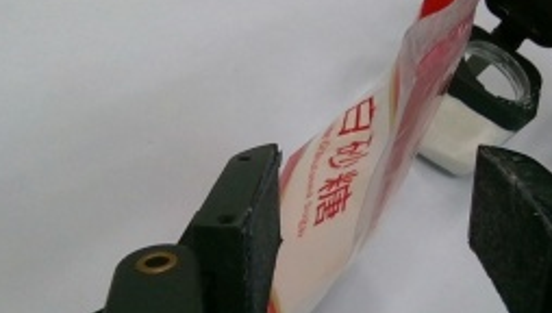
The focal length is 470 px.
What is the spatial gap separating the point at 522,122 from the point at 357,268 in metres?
0.147

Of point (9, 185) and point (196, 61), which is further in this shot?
point (196, 61)

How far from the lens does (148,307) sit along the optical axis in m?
0.064

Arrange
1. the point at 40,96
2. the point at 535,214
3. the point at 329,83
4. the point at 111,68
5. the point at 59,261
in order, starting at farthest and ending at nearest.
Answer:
1. the point at 329,83
2. the point at 111,68
3. the point at 40,96
4. the point at 59,261
5. the point at 535,214

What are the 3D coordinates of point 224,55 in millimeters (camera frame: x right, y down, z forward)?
(-37, -75, 361)

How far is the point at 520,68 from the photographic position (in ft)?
1.090

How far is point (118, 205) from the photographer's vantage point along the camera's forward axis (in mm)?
273

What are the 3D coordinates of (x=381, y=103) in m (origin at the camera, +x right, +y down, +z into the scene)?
(0.047, -0.024, 0.207)

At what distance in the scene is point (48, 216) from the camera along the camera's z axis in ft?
0.851

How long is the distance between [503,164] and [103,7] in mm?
328

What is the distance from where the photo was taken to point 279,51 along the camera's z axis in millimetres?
381

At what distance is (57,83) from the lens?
30.7 cm

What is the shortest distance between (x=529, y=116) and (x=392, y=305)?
15.5 cm

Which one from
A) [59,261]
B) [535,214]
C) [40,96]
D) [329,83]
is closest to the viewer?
[535,214]

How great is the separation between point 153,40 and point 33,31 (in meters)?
0.073

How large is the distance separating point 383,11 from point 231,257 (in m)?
0.424

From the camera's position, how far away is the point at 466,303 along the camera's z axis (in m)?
0.301

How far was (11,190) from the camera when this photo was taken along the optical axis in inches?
10.33

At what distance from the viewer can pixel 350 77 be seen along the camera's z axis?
389 mm

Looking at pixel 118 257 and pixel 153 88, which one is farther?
pixel 153 88

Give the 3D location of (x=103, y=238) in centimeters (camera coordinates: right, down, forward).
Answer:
(-9.1, 4.4, 26.1)

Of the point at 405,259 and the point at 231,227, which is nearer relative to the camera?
the point at 231,227

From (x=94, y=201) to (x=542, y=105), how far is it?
41.9 centimetres
